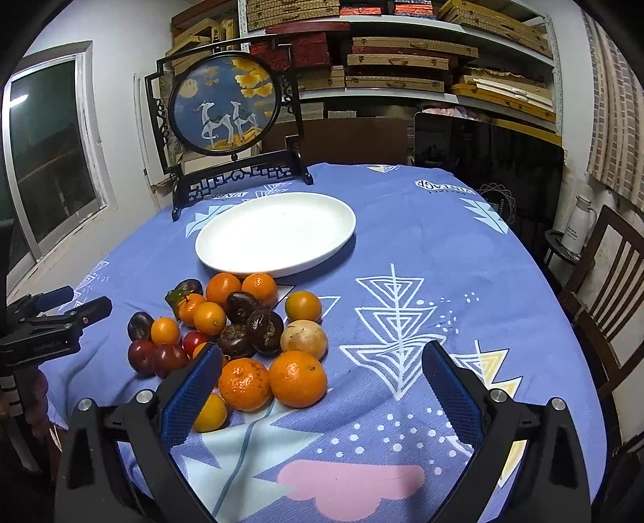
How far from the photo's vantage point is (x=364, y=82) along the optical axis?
1.062 metres

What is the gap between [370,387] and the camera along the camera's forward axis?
0.178 m

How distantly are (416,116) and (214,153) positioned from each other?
988 mm

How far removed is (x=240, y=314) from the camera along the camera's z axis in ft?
0.793

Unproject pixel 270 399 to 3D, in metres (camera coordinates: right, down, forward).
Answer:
(-0.044, 0.117, 0.184)

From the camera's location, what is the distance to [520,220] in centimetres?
110.3

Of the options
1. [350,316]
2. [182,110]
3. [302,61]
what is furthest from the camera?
[302,61]

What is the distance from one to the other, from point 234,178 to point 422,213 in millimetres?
507

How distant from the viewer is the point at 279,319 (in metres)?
0.233

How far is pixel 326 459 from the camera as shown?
135 millimetres

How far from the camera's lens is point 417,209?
0.462 m

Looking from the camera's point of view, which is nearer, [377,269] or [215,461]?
[215,461]

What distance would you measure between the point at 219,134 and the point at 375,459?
2.373 feet

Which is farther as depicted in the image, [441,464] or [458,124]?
[458,124]

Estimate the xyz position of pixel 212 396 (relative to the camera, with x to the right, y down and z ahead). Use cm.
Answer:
(-8.6, 10.4, 15.9)

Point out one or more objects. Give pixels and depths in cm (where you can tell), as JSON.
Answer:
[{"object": "black-framed round deer screen", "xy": [223, 108], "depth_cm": 53.4}, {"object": "empty white oval plate", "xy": [276, 233], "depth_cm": 42.0}, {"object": "white thermos", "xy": [578, 225]}]

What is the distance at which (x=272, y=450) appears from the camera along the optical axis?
5.55 inches

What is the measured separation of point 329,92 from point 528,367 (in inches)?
55.97
